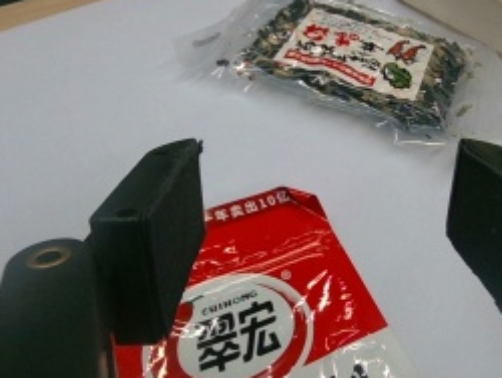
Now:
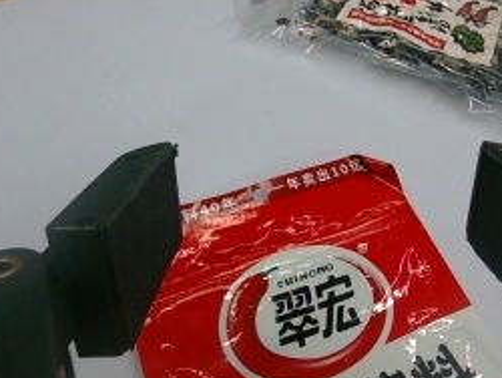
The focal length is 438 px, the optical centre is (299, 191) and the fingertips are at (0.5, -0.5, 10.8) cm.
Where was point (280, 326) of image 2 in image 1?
[201, 352]
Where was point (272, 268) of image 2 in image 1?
[197, 296]
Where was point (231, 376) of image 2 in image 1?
out of view
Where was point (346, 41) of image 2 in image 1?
[281, 79]
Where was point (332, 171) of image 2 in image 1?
[259, 203]
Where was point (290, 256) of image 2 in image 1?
[216, 284]
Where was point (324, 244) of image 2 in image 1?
[249, 272]
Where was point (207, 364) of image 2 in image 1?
out of view
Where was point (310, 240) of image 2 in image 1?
[236, 268]
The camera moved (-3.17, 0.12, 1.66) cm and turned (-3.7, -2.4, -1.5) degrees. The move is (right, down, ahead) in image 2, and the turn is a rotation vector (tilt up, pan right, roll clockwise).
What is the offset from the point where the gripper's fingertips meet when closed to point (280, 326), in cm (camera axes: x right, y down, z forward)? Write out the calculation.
Match in image 1: (201, 352)
Lens distortion: small
Without the rotation = (201, 352) rotated by (3.7, 2.4, 1.5) degrees = (218, 317)
Disparity in x = 218 - 280 = -62 px
Pixels from centre = 218 - 299 = -81 px
Depth = (focal length * move right - pixels from centre * move ahead) / disparity = (438 * (-3.17) - (-81) * 1.66) / (-62) = (-1388.46 - (-134.46)) / (-62) = -1254 / (-62) = 20.2 cm
Right of the camera = (x - centre x) * depth / focal length = (280 - 299) * 20.2 / 438 = -0.9 cm
Down from the camera = (y - centre y) * depth / focal length = (326 - 191) * 20.2 / 438 = 6.2 cm
From the fingertips = (right, down, depth) - fingertips = (-0.9, 6.2, 20.2) - (0.5, -0.5, 10.8) = (-1.4, 6.7, 9.4) cm
Between the fingers? no
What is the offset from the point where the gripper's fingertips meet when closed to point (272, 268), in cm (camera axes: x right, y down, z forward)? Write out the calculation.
Match in image 1: (197, 296)
Lens distortion: small
Without the rotation = (197, 296) rotated by (3.7, 2.4, 1.5) degrees = (215, 263)
Disparity in x = 215 - 272 = -57 px
Pixels from centre = 215 - 299 = -84 px
Depth = (focal length * move right - pixels from centre * move ahead) / disparity = (438 * (-3.17) - (-84) * 1.66) / (-57) = (-1388.46 - (-139.44)) / (-57) = -1249.02 / (-57) = 21.9 cm
Right of the camera = (x - centre x) * depth / focal length = (272 - 299) * 21.9 / 438 = -1.3 cm
Down from the camera = (y - centre y) * depth / focal length = (268 - 191) * 21.9 / 438 = 3.9 cm
From the fingertips = (right, down, depth) - fingertips = (-1.3, 3.9, 21.9) - (0.5, -0.5, 10.8) = (-1.8, 4.4, 11.1) cm
Between the fingers? no
